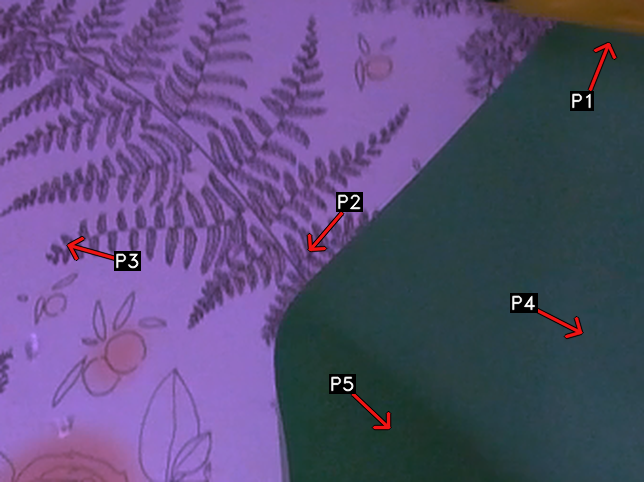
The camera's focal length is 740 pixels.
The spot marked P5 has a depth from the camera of 15.3 cm.
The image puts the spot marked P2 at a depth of 17.9 cm.
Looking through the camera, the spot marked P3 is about 19.0 cm away.
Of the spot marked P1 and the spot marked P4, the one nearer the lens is the spot marked P4.
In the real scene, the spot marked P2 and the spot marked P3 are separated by 6.4 cm, point to point.
